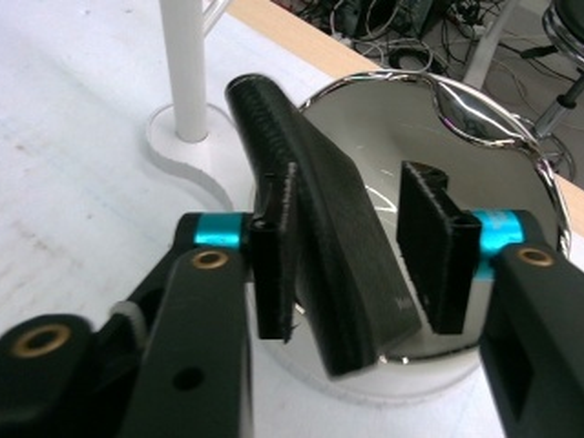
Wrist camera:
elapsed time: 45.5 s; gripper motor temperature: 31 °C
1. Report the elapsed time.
The elapsed time is 45.5 s.
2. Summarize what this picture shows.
A black robotic gripper with blue bands has its jaws on either side of a dark, elongated object above a shiny round item on a white tabletop, with tangled cables in the background.
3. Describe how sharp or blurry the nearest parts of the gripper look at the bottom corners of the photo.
The nearest parts at the bottom corners look somewhat blurry.
4. What's the distance from my viewpoint to the shiny round dish near column 515, row 137?
About 157mm
5. How far does the point at column 490, row 165 lie from the point of view of this shot?
About 172mm
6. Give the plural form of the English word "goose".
The plural of "goose" is "geese".
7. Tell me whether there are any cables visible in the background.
Yes, there are cables.
